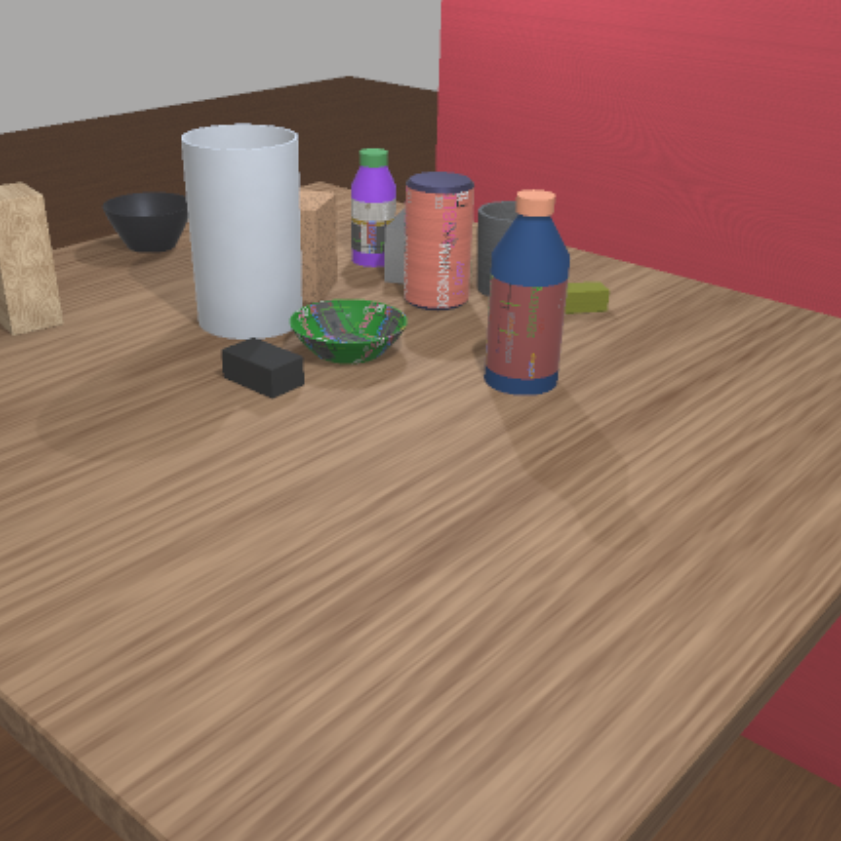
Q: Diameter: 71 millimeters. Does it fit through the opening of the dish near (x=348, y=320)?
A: yes
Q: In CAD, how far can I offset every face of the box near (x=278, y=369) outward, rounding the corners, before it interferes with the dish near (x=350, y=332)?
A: 28 millimeters
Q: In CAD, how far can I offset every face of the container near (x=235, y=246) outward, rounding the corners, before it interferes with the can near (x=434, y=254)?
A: 106 millimeters
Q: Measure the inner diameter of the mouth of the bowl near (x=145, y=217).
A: 96 millimeters
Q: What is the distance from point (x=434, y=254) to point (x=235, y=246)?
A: 196 millimeters
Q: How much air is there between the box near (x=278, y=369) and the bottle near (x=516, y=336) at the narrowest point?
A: 154 millimeters
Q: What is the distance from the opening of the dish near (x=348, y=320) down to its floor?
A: 25 millimeters
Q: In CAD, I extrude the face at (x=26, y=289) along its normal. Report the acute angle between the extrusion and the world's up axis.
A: 90 deg
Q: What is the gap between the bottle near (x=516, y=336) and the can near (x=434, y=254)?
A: 134 millimeters
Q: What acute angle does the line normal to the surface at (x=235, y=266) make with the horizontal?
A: 1 deg
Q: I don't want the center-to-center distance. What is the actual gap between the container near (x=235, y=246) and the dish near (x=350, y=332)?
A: 17 millimeters
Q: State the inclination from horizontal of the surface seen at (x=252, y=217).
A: 90 deg
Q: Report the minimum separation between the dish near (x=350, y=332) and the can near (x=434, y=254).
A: 67 millimeters
